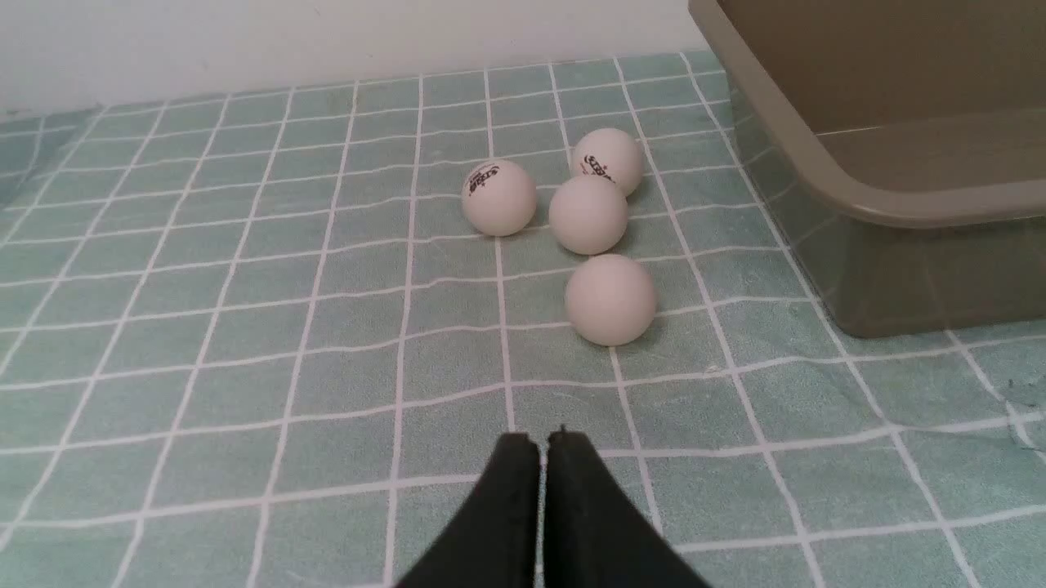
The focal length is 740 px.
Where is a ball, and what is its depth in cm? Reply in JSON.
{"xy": [611, 295], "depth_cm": 31.0}
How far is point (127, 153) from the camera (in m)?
0.496
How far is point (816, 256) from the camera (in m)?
0.312
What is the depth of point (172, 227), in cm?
42.6
